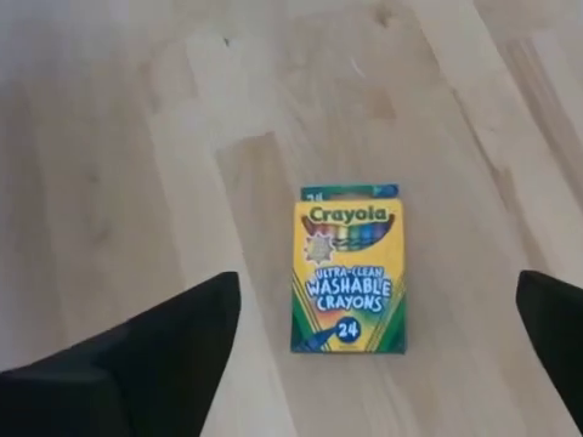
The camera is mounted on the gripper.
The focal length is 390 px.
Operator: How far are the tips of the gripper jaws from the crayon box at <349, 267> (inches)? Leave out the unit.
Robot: 5.5
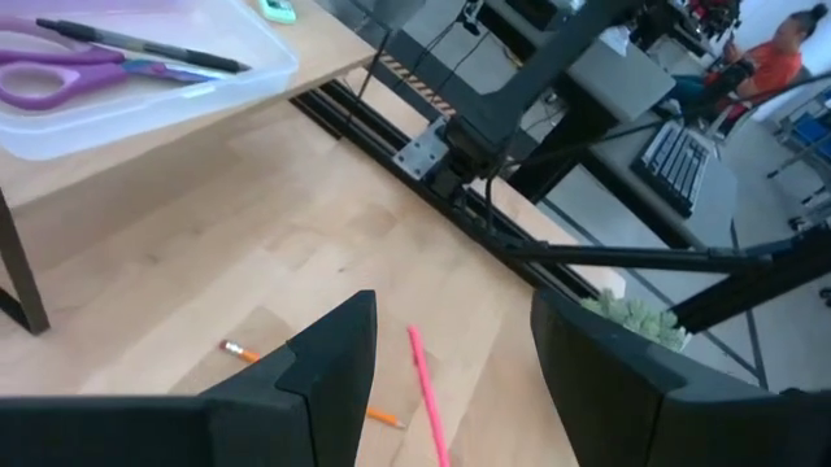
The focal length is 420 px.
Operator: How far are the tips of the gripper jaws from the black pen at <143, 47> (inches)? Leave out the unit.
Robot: 12.9
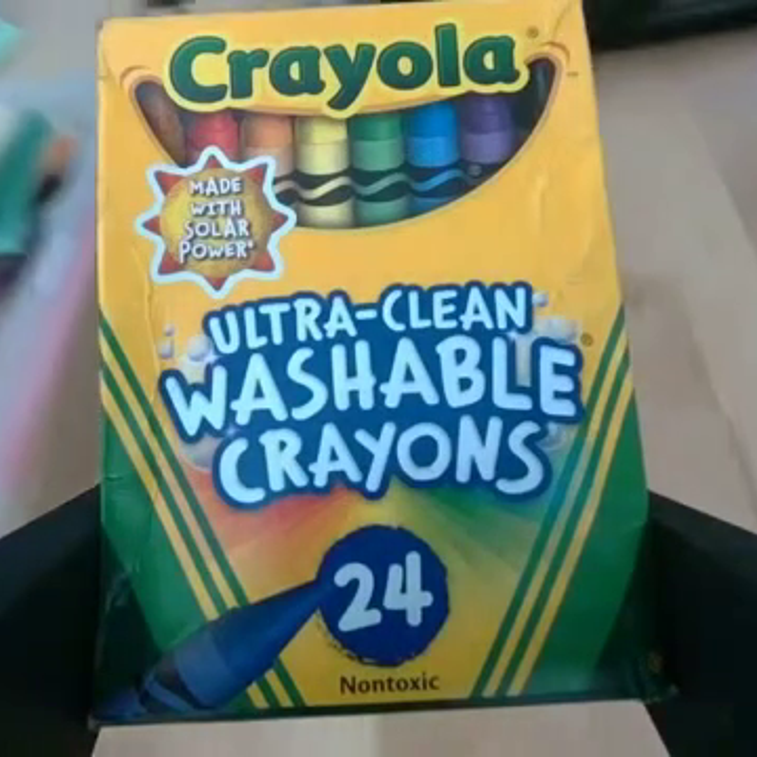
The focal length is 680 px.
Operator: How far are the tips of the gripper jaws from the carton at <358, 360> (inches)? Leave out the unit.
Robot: 1.2
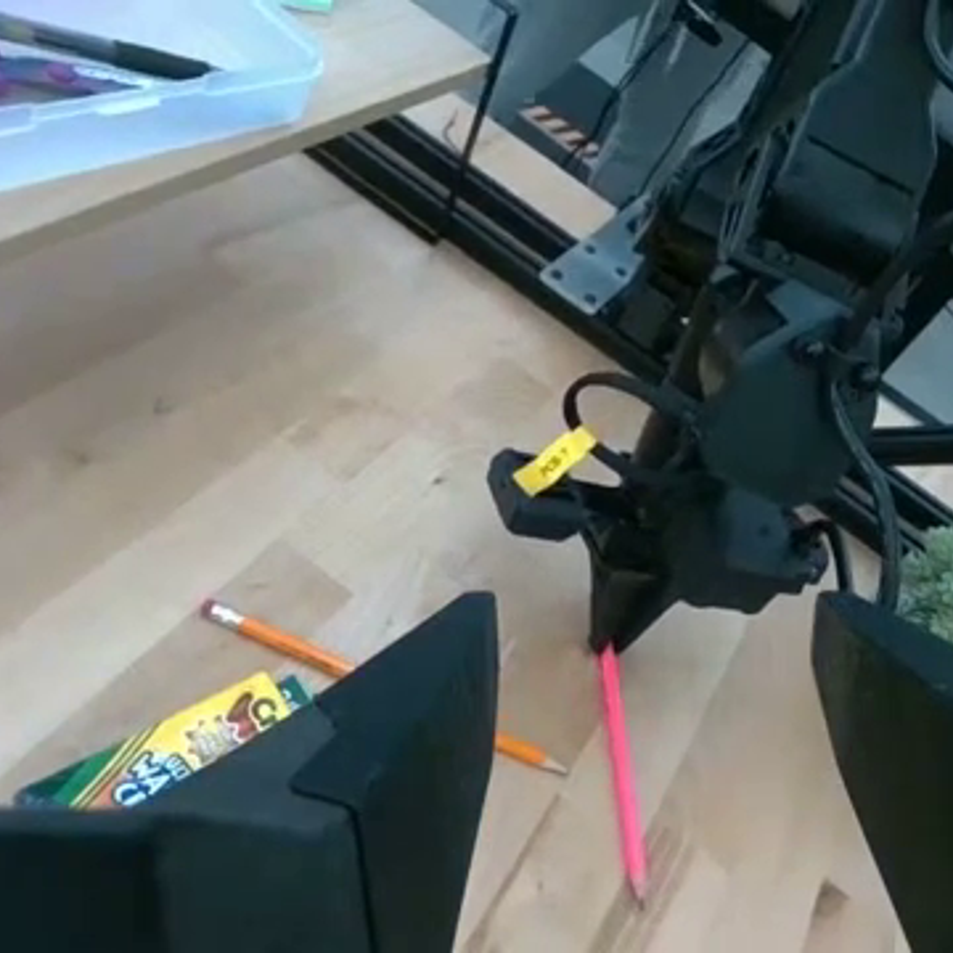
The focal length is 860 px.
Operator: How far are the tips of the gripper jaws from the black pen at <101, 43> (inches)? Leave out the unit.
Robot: 14.7
